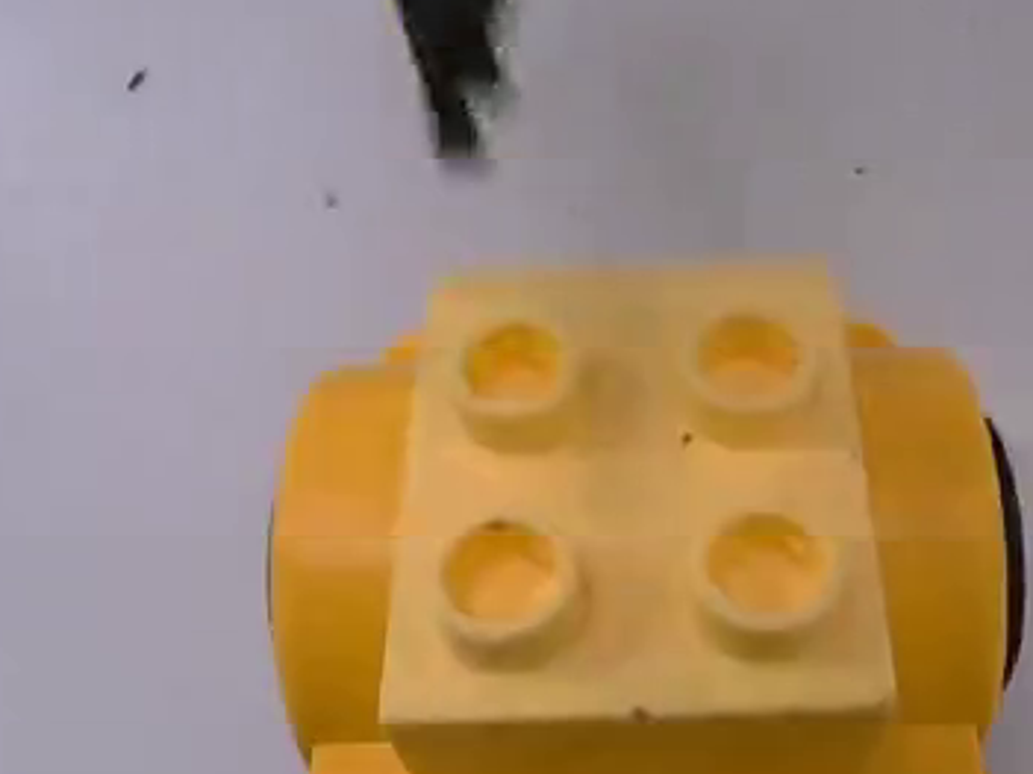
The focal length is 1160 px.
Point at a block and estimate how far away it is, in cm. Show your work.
Position in the image: (640, 601)
Edges: (391, 544), (873, 533)
Apparent size = √((873 - 391)² + (544 - 533)²) = 482 px
Actual size ≈ 3.2 cm
Depth = focal length × actual size / apparent size = 1160 × 3.2 / 482 = 7.7 cm
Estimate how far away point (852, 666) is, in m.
0.073
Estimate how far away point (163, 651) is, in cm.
11.5
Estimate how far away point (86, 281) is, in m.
0.143
